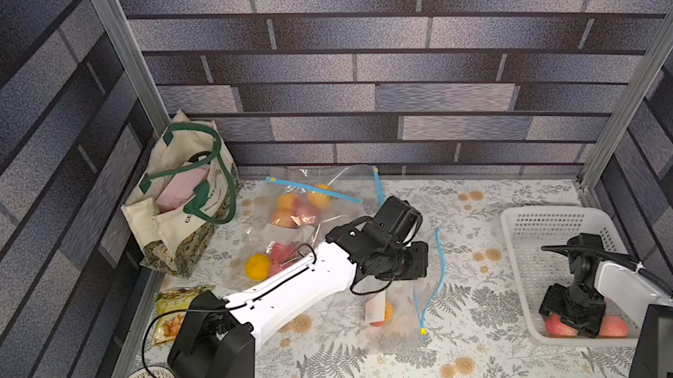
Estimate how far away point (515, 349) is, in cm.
90.8
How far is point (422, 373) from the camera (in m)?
0.877
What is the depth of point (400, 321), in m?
0.920
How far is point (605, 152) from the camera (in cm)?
117.3
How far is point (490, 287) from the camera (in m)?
1.007
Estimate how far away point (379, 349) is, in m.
0.905
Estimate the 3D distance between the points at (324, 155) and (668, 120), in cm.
85.1
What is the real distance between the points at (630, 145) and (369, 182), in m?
0.697
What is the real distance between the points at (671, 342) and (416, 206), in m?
0.749
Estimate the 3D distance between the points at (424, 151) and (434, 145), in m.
0.033
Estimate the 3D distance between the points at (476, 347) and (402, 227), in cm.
40.6
